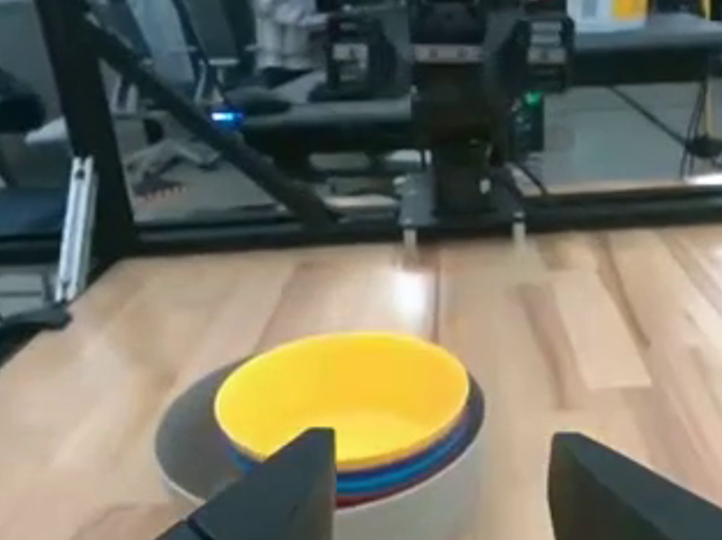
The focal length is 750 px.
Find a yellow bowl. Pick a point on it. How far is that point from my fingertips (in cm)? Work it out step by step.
Where the fingertips would meet: pixel (458, 457), depth ≈ 10.9 cm
Yellow bowl: pixel (363, 384), depth ≈ 39.1 cm
Ahead = object depth - fingertip depth = 39.1 - 10.9 = 28.2 cm
Right of the fingertips ≈ -2.2 cm
Down from the fingertips ≈ 1.0 cm
Straight-line distance = sqrt(ahead^2 + right^2 + down^2) = sqrt(28.2^2 + (-2.2)^2 + 1.0^2) = 28.3 cm
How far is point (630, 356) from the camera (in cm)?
50.4
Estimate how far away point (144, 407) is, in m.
0.496
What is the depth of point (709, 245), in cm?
68.3
